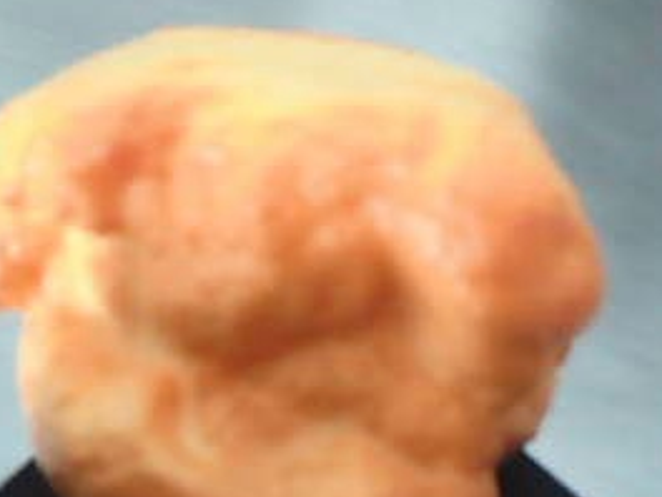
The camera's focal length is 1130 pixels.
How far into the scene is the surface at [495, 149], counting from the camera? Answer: The surface at [495, 149] lies at roughly 0.085 m from the camera.
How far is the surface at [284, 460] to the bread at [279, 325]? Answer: The bread at [279, 325] lies at a distance from the surface at [284, 460] of about 0.009 m.
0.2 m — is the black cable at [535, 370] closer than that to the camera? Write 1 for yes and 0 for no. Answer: I can't find the black cable in this picture.
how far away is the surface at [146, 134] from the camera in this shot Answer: Looking through the camera, the surface at [146, 134] is about 0.083 m away.
